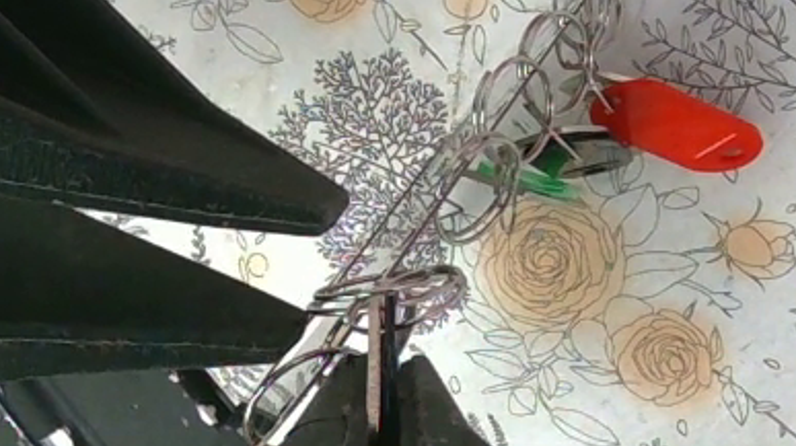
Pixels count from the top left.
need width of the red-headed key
About 1.6 cm across.
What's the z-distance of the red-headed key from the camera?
It's about 22.1 cm away.
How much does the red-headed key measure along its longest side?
I'd put the red-headed key at 4.0 cm.
